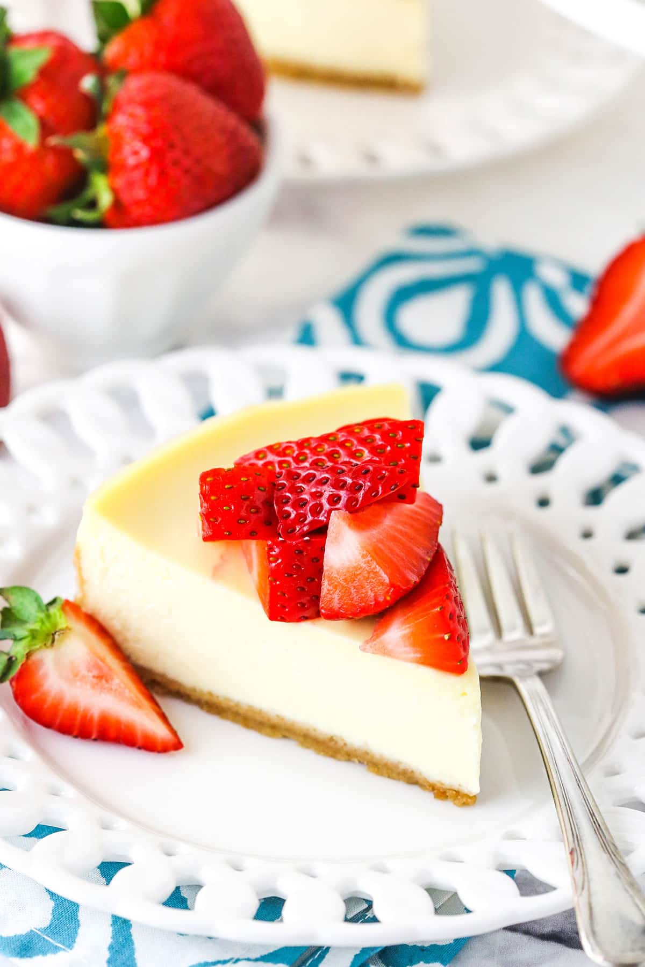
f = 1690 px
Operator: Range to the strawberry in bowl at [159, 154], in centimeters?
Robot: The depth is 45.5cm.
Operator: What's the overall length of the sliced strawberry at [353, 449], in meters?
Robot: I'd put the sliced strawberry at [353, 449] at 0.043m.
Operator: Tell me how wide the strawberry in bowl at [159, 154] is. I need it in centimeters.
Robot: The strawberry in bowl at [159, 154]: about 4.2cm.
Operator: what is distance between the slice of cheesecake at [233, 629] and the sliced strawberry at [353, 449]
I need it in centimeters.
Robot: 5.3cm or so.
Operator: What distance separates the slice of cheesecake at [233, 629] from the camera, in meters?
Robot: Depth: 0.403m.
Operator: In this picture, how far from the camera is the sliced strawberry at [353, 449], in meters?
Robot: Roughly 0.388m from the viewpoint.
